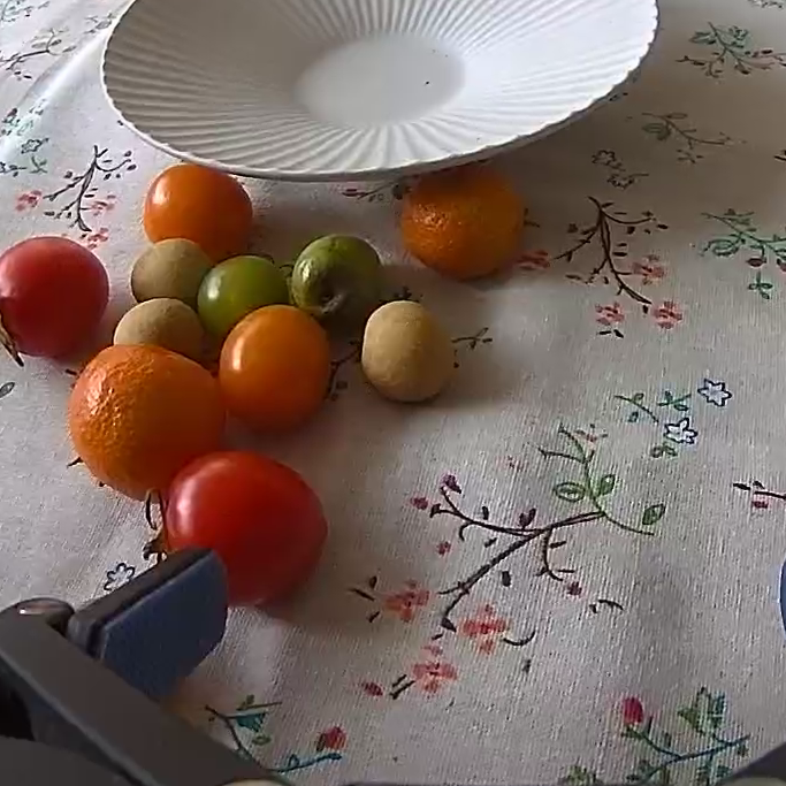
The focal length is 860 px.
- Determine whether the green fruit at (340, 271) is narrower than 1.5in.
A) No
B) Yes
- B)
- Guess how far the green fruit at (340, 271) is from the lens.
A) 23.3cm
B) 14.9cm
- A)
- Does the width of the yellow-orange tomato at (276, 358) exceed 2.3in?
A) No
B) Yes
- A)
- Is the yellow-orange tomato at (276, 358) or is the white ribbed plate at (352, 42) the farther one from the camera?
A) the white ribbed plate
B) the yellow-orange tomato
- A)
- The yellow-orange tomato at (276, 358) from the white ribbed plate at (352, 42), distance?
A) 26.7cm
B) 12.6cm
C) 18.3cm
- C)
